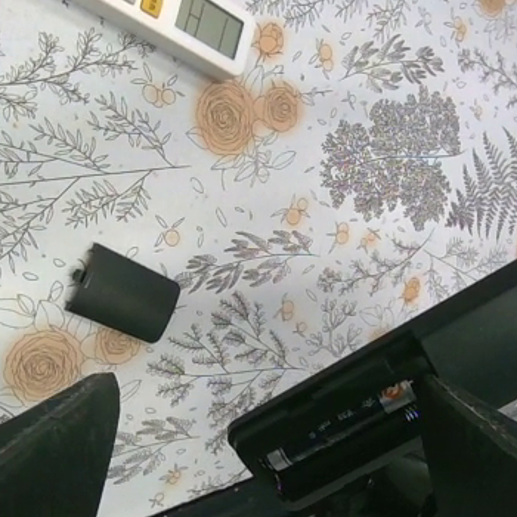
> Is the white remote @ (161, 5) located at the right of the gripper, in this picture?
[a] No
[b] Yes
a
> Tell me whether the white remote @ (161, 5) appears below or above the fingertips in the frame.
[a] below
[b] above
b
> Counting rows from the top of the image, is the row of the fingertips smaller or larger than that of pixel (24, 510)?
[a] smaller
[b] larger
a
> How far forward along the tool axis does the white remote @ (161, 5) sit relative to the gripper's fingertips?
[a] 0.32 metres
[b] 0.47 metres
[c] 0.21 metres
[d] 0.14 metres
c
